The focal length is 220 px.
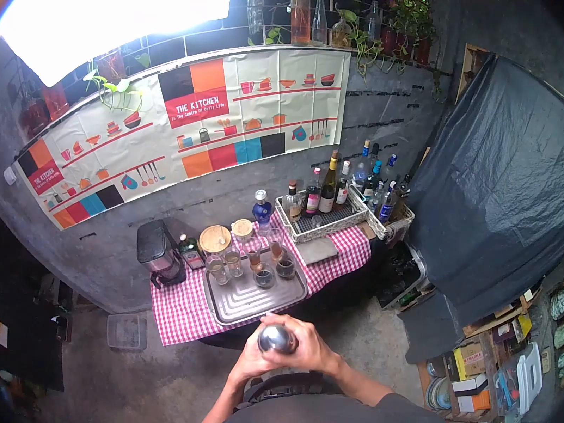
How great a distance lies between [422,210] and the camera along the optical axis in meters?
1.038

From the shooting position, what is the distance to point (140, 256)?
736 millimetres

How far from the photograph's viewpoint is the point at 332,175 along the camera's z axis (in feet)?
3.234

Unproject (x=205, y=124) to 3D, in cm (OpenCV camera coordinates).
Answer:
(-27.2, -31.1, 69.7)

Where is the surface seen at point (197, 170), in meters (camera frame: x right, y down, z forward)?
(-0.338, -0.167, 0.818)

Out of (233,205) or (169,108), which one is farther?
(233,205)

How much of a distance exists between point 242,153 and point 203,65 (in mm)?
391

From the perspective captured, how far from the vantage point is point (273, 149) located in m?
0.886

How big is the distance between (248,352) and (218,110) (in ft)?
2.394

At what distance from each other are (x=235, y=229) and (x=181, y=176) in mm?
363

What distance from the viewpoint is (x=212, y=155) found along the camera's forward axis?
0.802 metres

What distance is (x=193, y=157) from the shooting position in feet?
2.545

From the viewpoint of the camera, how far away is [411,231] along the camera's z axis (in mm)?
1155

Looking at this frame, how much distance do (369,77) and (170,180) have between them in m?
0.964

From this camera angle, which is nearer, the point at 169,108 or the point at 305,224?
the point at 169,108

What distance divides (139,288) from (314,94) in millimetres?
1528

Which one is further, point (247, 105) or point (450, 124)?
point (450, 124)

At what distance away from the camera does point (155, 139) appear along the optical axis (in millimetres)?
649

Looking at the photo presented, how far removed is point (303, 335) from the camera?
13.25 inches

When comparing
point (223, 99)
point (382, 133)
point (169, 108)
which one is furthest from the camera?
point (382, 133)

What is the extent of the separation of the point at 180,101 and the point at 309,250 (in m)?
0.800

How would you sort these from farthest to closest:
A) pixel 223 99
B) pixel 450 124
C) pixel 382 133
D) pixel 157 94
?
pixel 382 133
pixel 450 124
pixel 223 99
pixel 157 94

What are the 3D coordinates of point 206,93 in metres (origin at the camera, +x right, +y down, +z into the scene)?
(-0.252, -0.396, 0.618)
